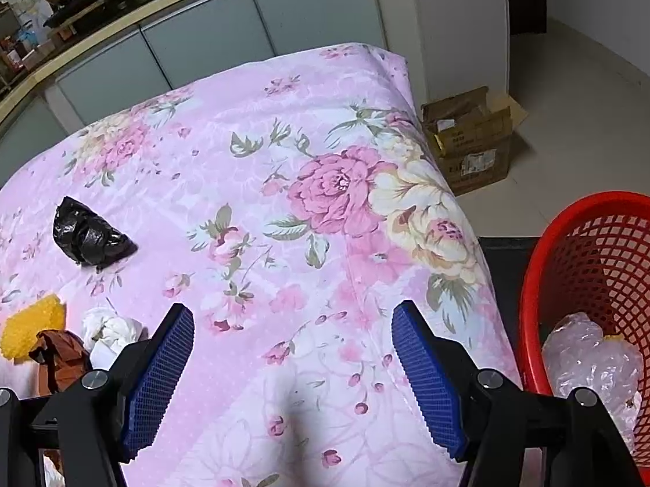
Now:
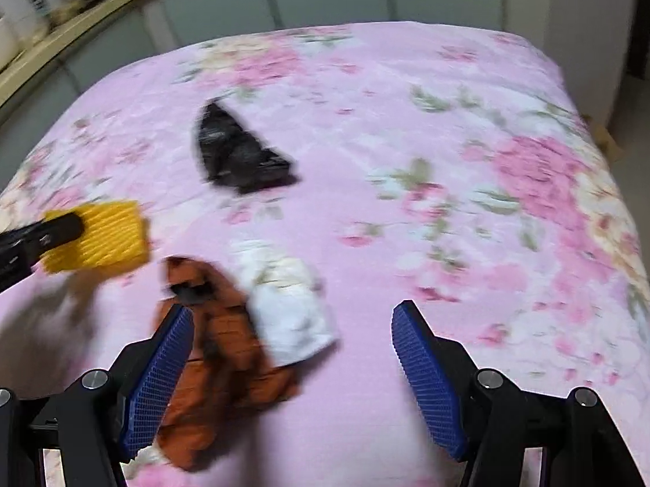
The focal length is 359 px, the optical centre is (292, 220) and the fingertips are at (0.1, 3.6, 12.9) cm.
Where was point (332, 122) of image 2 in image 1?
[165, 189]
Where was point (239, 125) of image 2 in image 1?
[90, 213]
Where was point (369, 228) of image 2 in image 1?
[182, 279]
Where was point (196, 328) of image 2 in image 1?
[48, 378]
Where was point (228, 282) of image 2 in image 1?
[68, 343]
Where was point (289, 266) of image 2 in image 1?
[114, 324]
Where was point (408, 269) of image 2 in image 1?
[209, 308]
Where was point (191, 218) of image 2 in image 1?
[70, 296]
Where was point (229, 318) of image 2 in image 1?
[69, 368]
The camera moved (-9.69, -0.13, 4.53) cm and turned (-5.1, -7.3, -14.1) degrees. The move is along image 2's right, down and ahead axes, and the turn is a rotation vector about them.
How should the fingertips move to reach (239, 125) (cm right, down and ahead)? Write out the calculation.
In image 1: (90, 213)
Lens distortion: too large to triangulate
Depth ≈ 25.0 cm
Right of the camera ≈ -3.9 cm
Down from the camera ≈ -6.8 cm
From the fingertips = (right, down, depth) - fingertips = (-3.9, -6.8, 25.0) - (0.1, 3.6, 12.9) = (-4.0, -10.4, 12.1) cm
Between the fingers? no
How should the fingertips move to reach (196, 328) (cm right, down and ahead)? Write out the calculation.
In image 1: (48, 378)
Lens distortion: too large to triangulate
Depth ≈ 13.3 cm
Right of the camera ≈ -3.8 cm
Down from the camera ≈ 4.3 cm
From the fingertips = (right, down, depth) - fingertips = (-3.8, 4.3, 13.3) - (0.1, 3.6, 12.9) = (-3.9, 0.7, 0.4) cm
Between the fingers? maybe
